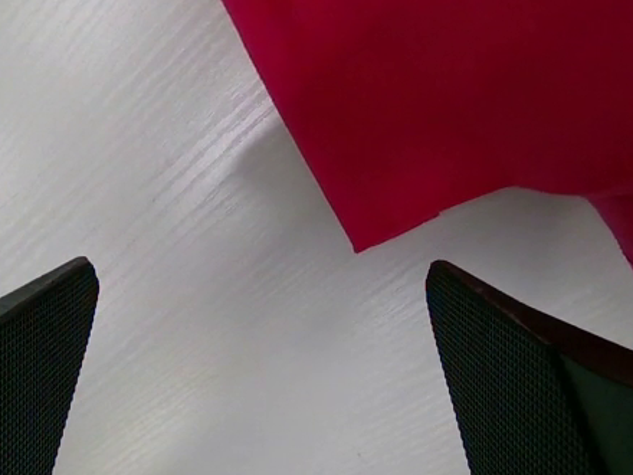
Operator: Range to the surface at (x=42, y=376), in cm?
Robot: Seen from the camera, the surface at (x=42, y=376) lies at a depth of 11.2cm.
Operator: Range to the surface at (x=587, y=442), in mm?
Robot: The surface at (x=587, y=442) lies at roughly 81mm from the camera.
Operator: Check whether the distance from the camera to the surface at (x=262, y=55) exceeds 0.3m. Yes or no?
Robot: No.
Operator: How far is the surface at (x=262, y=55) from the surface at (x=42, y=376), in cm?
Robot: Taking depth into account, the surface at (x=262, y=55) and the surface at (x=42, y=376) are 10.9cm apart.
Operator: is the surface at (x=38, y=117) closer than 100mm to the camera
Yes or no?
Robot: No.
